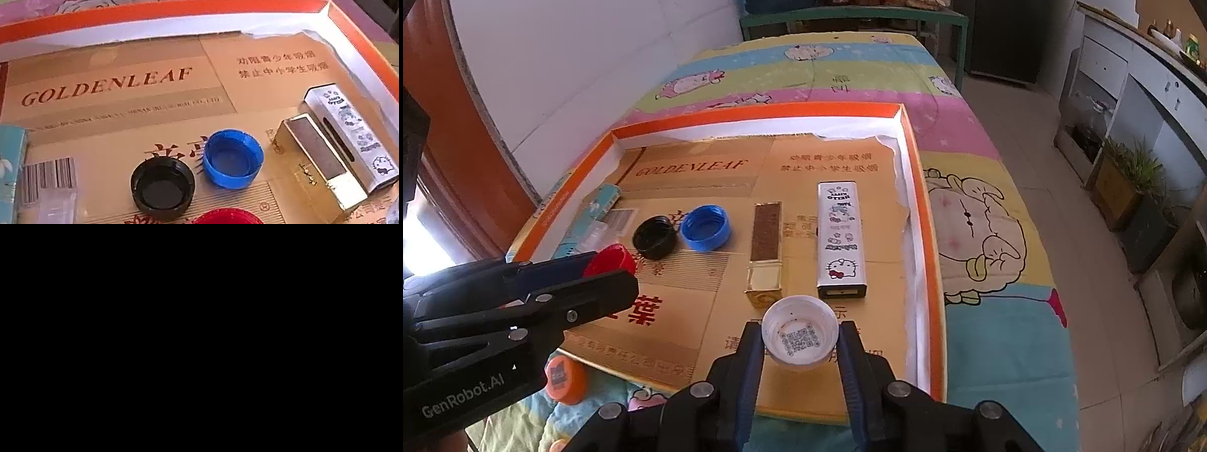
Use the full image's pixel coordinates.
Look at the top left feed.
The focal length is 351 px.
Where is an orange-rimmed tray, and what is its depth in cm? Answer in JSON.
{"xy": [147, 10], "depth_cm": 22.8}
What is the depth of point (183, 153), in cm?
18.8
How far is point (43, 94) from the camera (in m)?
0.200
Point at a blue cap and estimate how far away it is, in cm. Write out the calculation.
Location: (233, 158)
Endpoints: (203, 152), (261, 167)
Apparent size = sqrt((261 - 203)^2 + (167 - 152)^2) = 60 px
Physical size: about 3.1 cm
Depth = focal length * physical size / apparent size = 351 * 3.1 / 60 = 18.1 cm
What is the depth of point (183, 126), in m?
0.201
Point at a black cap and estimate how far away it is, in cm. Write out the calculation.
Location: (162, 188)
Endpoints: (131, 189), (195, 189)
Apparent size = 195 - 131 = 64 px
Physical size: about 3.0 cm
Depth = focal length * physical size / apparent size = 351 * 3.0 / 64 = 16.5 cm
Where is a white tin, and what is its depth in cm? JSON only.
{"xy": [355, 137], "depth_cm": 20.3}
